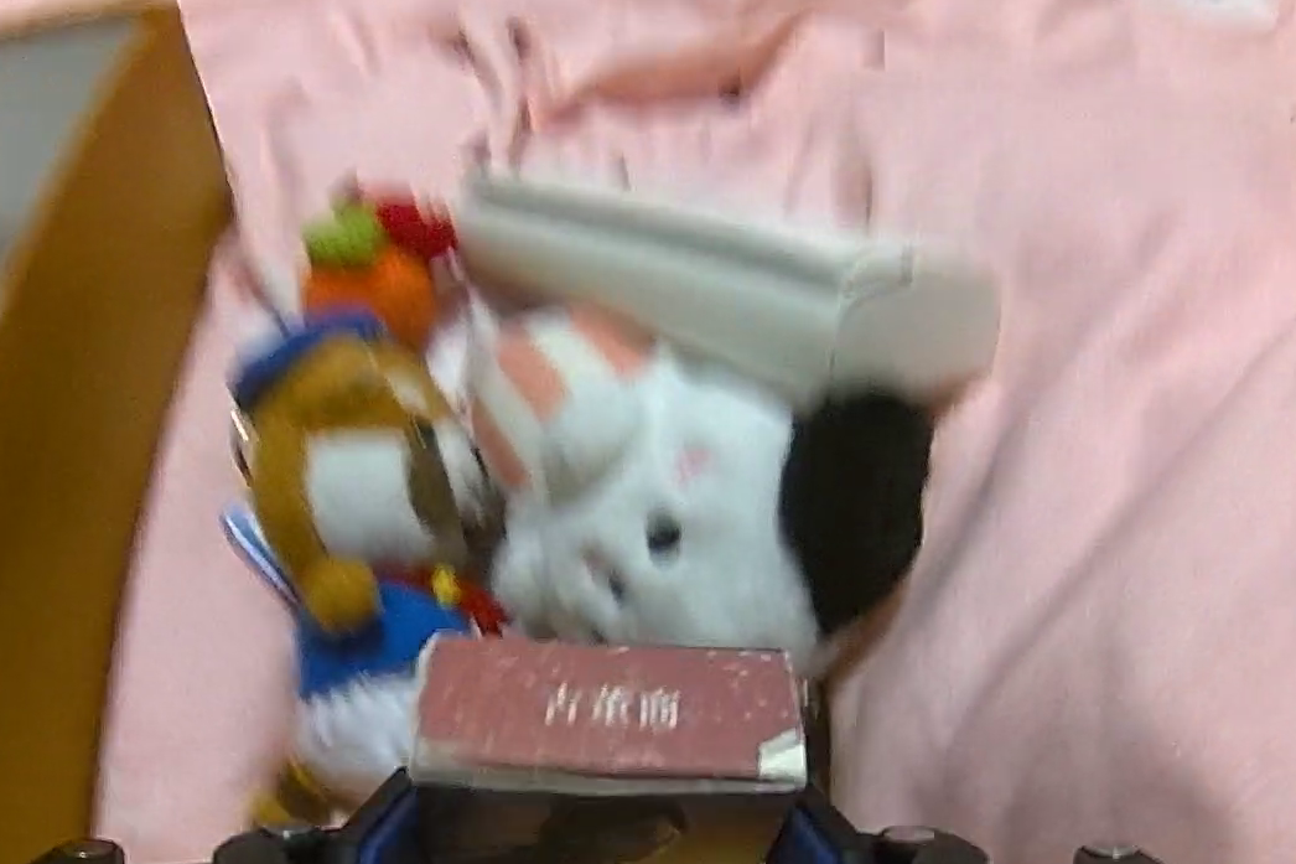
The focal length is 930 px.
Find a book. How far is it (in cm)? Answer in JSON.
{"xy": [604, 727], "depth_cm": 10.8}
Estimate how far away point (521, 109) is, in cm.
31.6
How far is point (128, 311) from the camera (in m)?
0.252
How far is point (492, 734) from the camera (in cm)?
10.7
